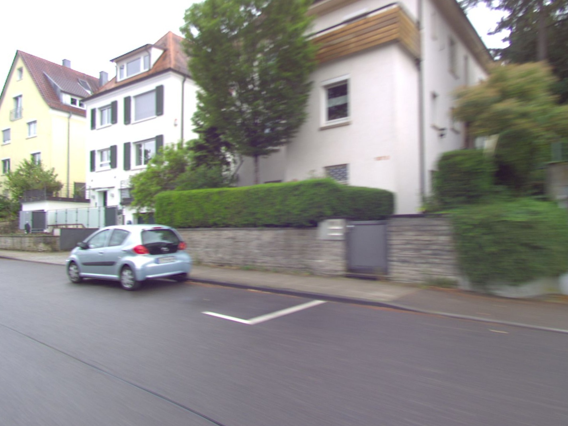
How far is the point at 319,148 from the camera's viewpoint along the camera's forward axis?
13.9 metres

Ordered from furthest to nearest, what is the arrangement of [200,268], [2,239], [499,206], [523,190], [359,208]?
[2,239] > [200,268] > [359,208] > [523,190] > [499,206]

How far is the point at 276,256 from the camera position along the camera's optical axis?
10.8 metres

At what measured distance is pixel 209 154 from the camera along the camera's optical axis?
1578cm

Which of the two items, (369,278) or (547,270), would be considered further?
(369,278)

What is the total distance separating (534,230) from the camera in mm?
6953

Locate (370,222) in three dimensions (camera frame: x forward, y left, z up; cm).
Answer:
(911, -198, -22)

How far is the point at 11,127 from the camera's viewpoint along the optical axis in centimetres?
3734

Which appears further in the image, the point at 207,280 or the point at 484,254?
the point at 207,280

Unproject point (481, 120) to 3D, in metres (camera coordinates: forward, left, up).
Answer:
(8.25, -4.10, 1.87)

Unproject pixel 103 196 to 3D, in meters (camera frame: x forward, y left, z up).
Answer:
(27.66, 12.49, 1.11)

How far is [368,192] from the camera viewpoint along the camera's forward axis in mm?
10905

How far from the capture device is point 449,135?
16.5 m

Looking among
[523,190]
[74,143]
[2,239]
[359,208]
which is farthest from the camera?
[74,143]

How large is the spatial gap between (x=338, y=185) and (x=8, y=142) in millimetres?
39471

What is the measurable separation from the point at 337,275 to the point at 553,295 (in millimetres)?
4417

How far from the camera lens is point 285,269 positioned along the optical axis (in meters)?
10.6

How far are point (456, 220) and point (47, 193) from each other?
26153mm

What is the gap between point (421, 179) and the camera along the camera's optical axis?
539 inches

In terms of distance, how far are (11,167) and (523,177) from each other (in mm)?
41750

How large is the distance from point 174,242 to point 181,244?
20cm

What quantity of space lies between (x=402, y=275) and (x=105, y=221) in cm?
1822
